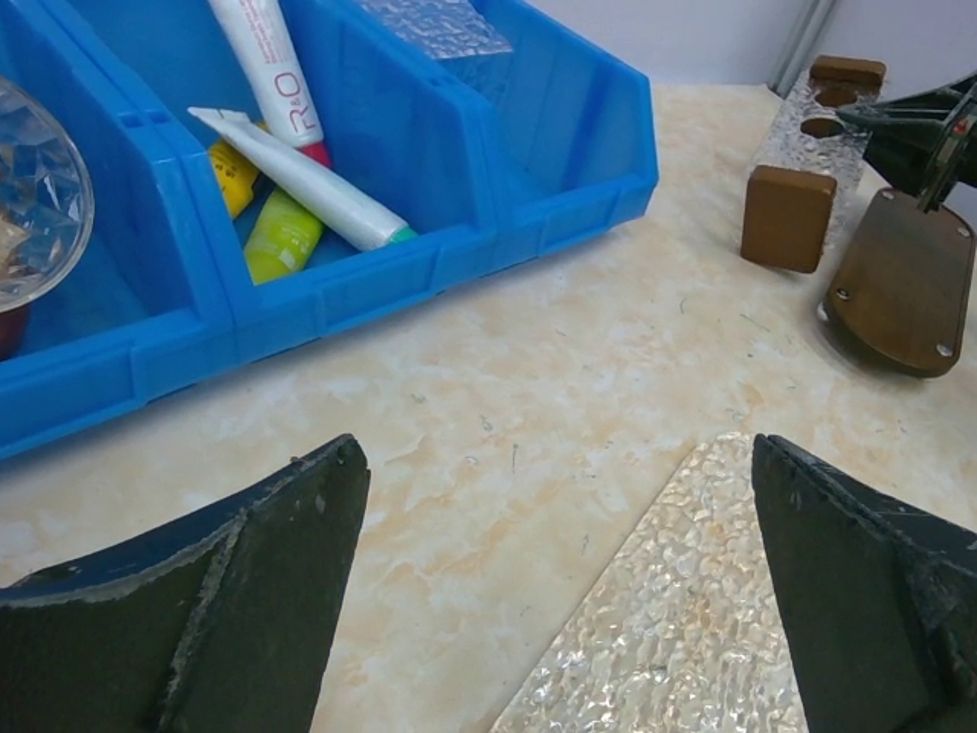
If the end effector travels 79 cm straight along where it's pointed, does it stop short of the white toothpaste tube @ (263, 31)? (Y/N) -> N
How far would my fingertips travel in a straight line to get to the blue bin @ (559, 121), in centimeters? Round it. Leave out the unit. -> 40
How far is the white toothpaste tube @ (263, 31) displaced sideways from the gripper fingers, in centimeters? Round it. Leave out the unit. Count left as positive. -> 18
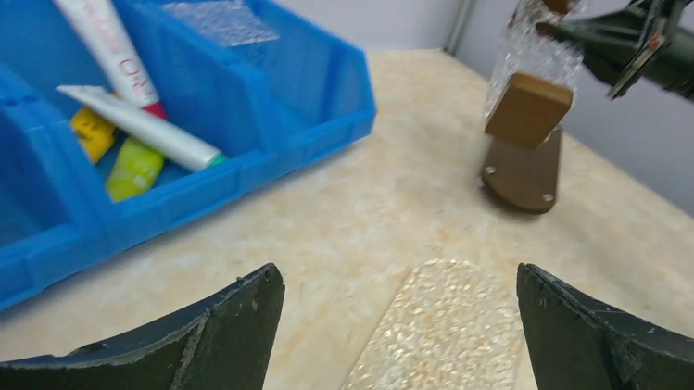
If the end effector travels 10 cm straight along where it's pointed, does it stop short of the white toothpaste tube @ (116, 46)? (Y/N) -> Y
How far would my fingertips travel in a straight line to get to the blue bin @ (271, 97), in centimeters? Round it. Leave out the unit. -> 27
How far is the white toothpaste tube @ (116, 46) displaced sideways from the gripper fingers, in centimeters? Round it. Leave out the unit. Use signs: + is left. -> 27
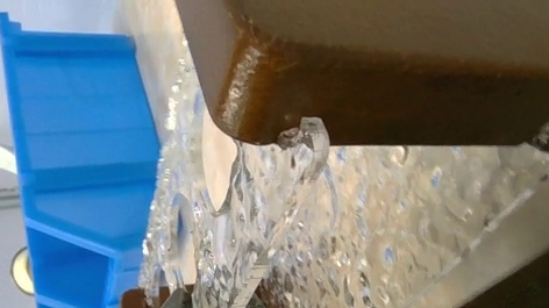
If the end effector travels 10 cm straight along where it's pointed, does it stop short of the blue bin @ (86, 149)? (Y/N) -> Y
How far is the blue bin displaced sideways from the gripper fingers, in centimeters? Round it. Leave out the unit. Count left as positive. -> 10
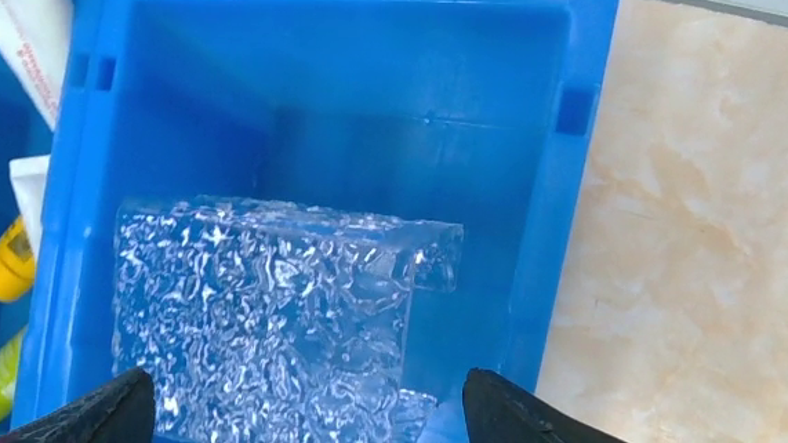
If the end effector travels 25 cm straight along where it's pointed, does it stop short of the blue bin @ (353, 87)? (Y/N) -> N
